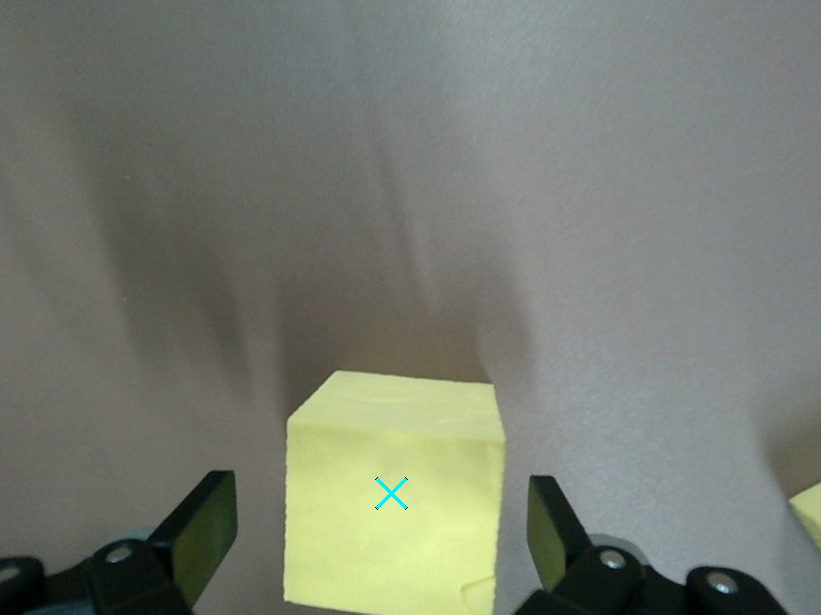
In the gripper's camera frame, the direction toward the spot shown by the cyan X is up.
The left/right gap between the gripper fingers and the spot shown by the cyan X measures 4 millimetres to the right.
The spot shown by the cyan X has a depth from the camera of 144 millimetres.
